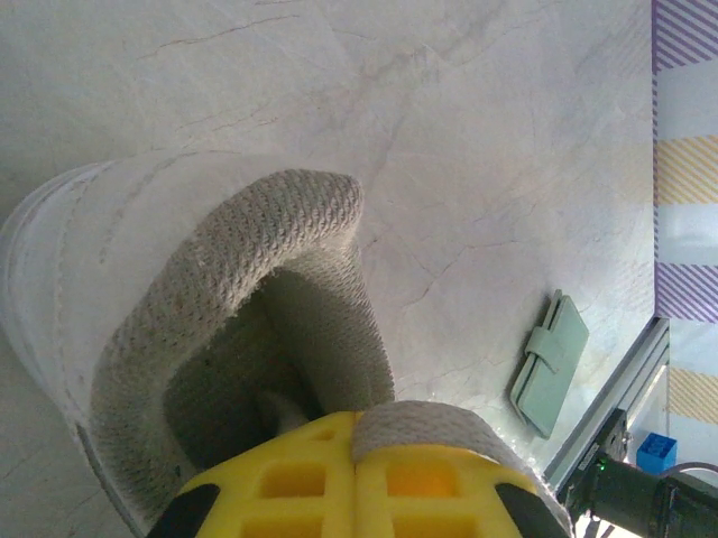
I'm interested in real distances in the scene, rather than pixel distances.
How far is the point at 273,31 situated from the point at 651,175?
0.53 meters

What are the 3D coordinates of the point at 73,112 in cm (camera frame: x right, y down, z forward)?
(-8.8, -5.0, 13.8)

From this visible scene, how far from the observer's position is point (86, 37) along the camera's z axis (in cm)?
13.9

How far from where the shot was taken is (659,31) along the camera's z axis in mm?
542

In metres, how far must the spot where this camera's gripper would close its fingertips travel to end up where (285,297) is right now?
0.04

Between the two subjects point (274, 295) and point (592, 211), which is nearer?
point (274, 295)

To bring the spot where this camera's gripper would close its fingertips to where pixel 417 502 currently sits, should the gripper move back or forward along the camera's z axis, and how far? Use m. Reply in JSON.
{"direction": "back", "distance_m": 0.033}

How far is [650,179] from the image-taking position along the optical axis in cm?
53.4

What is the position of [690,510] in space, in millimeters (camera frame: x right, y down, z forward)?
(298, 212, 385)

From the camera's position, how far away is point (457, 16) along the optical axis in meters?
0.26

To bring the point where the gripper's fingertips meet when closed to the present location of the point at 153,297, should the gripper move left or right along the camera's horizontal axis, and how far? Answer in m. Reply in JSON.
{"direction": "left", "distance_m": 0.026}

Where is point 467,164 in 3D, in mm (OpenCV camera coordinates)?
(73, -68, 280)

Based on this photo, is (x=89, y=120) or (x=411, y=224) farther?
(x=411, y=224)

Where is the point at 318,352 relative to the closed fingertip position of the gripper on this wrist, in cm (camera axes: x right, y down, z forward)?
(-1.1, -1.2, 3.2)

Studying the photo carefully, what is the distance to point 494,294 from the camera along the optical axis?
316 millimetres

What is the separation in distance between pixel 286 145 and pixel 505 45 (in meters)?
0.20

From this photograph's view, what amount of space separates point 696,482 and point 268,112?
50.0 cm

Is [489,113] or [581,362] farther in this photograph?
[581,362]

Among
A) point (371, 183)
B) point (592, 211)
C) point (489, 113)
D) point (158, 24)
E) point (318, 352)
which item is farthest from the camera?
point (592, 211)

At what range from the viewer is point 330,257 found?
88 mm

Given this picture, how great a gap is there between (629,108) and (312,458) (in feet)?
1.76

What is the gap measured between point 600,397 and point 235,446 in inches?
18.21

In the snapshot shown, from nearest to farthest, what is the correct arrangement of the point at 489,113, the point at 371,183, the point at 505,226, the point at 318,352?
the point at 318,352, the point at 371,183, the point at 489,113, the point at 505,226

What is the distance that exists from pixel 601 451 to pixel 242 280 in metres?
0.55

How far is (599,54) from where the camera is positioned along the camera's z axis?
0.40m

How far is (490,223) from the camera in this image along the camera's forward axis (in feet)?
1.00

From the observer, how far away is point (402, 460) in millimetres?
72
